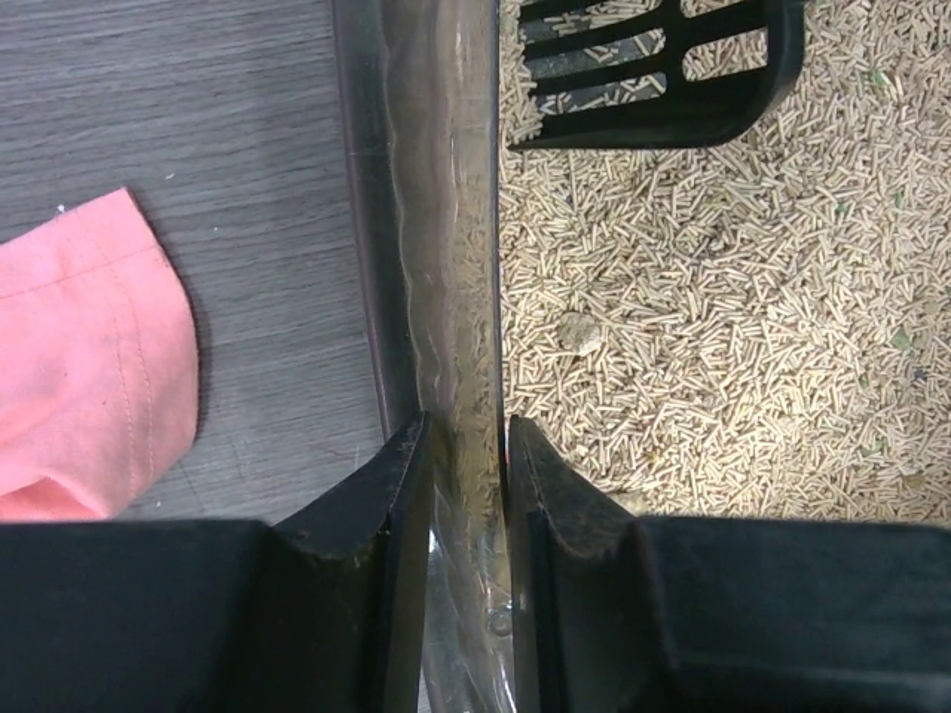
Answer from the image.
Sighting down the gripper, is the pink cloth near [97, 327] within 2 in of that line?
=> no
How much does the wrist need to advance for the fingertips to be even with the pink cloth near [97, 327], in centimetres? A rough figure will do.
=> around 5 cm
